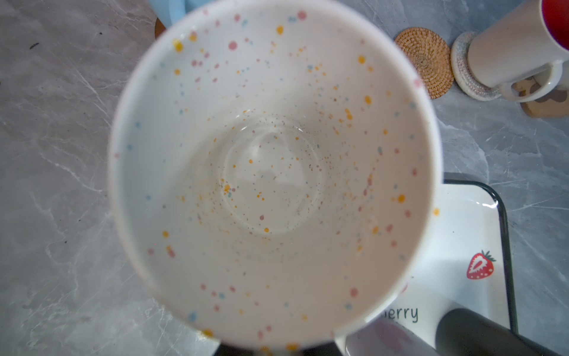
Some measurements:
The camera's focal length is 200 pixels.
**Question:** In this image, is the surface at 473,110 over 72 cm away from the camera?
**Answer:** No

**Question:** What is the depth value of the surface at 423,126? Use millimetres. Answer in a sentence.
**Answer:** The camera sees the surface at 423,126 at a depth of 56 mm.

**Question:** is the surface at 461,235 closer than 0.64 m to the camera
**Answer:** Yes

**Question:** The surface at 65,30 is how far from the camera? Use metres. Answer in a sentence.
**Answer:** The surface at 65,30 appears at a camera distance of 0.260 m.

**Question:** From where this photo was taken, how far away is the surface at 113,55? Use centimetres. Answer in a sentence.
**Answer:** The surface at 113,55 is at a depth of 26.2 cm.

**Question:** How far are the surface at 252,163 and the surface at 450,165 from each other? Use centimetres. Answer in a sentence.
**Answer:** The actual distance between the surface at 252,163 and the surface at 450,165 is close to 30.7 cm.

